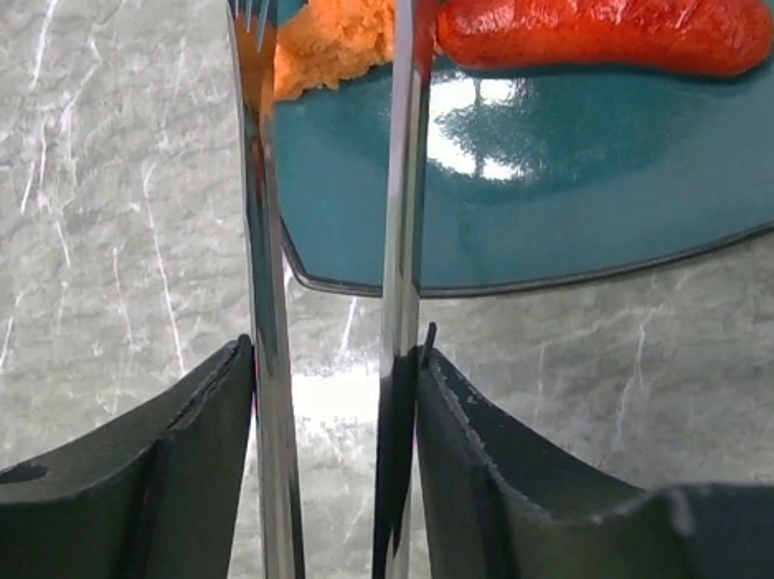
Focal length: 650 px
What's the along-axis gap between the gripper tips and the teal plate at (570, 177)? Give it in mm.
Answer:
78 mm
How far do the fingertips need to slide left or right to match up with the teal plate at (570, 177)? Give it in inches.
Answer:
right 3 in
